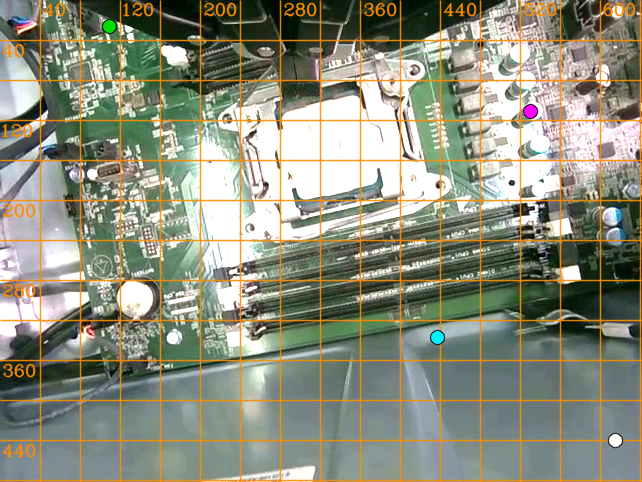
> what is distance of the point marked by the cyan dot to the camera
The depth is 17.9 cm.
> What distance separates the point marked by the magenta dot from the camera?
The depth is 17.3 cm.
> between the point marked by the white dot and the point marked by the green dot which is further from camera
My answer is the point marked by the green dot.
